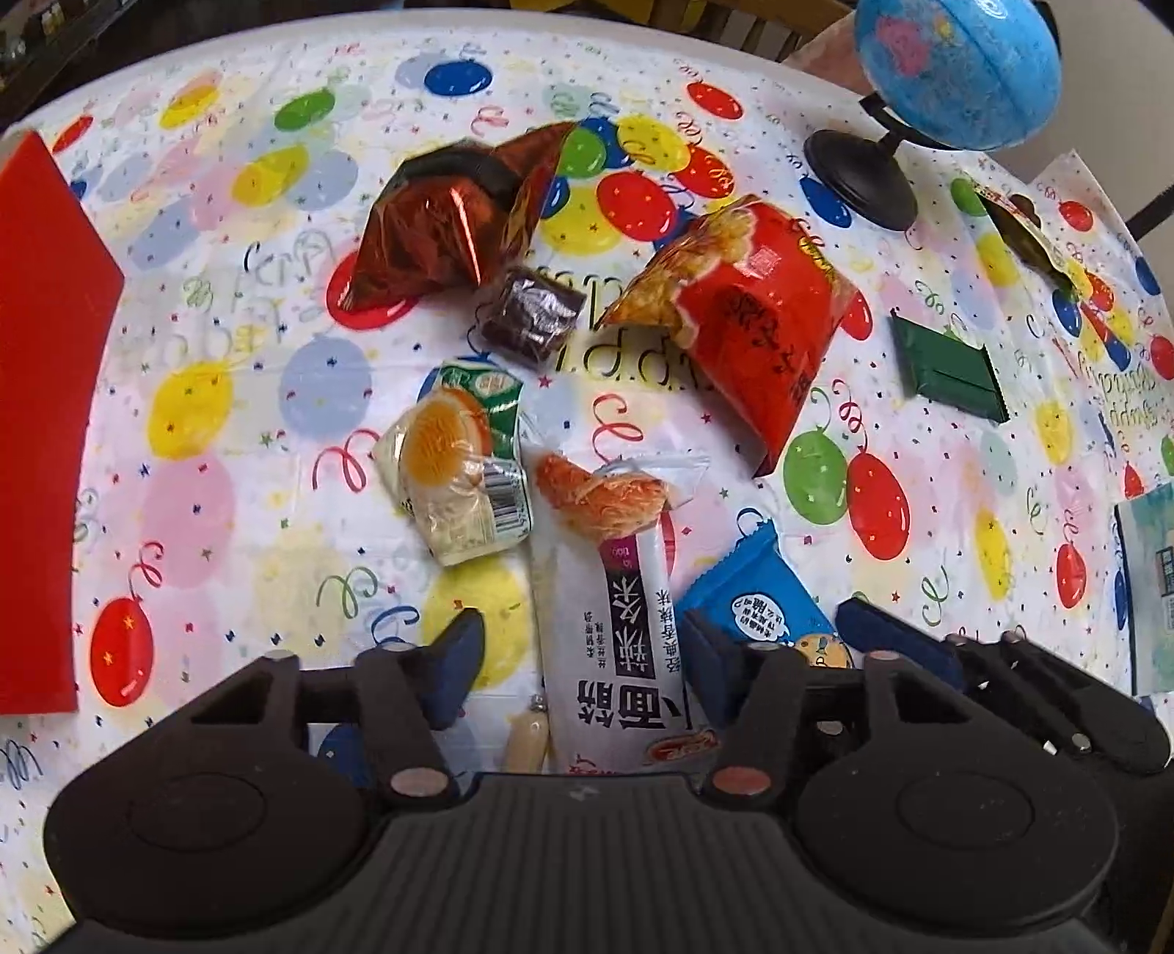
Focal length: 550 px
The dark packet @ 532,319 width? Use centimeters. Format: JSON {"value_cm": 3.1}
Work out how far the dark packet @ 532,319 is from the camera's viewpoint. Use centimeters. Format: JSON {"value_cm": 19.4}
